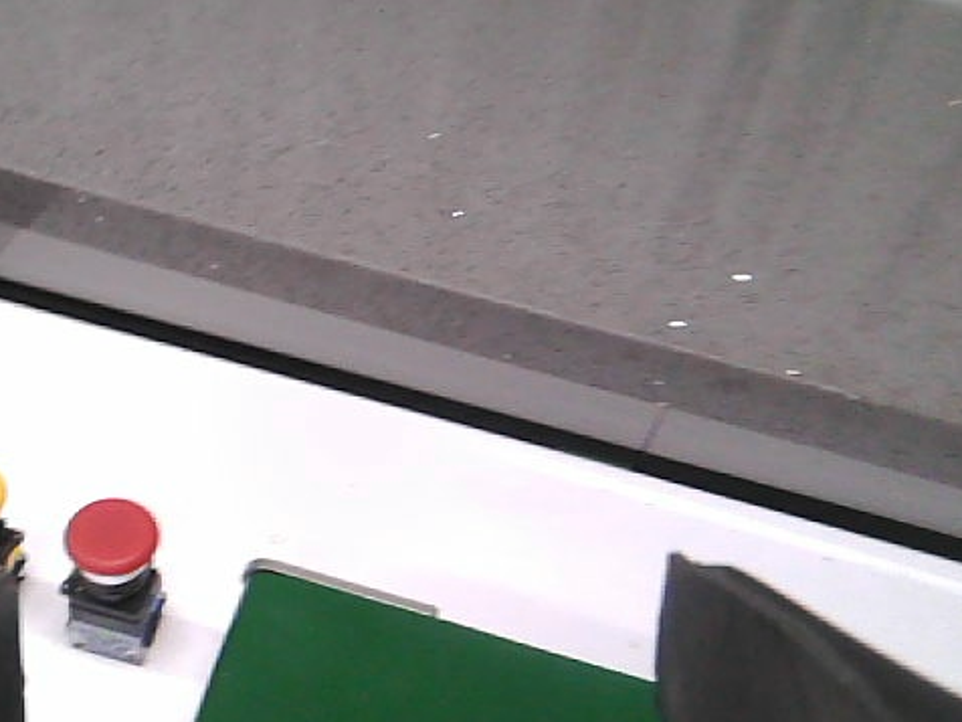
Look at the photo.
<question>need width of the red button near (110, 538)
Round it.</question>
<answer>4 cm</answer>
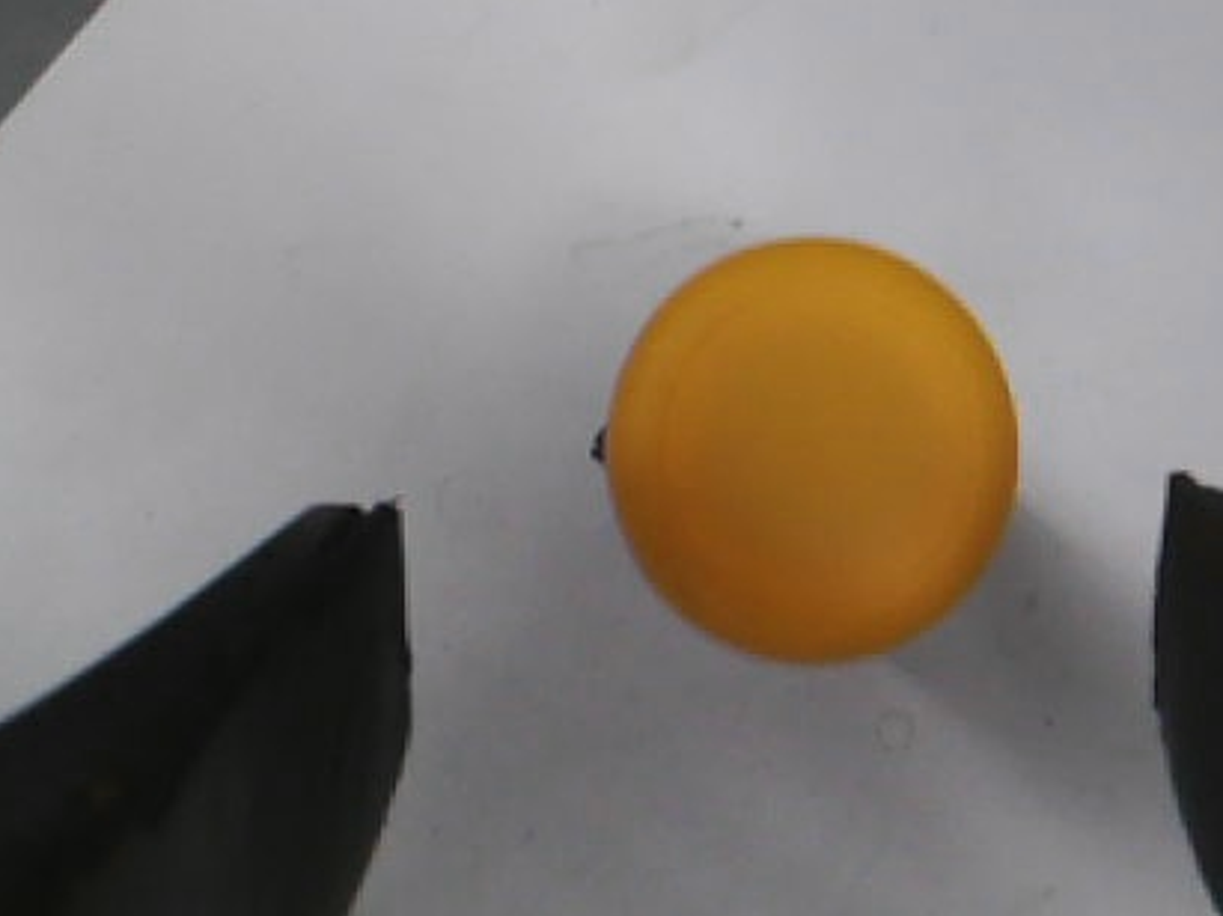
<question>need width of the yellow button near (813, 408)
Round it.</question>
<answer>4 cm</answer>
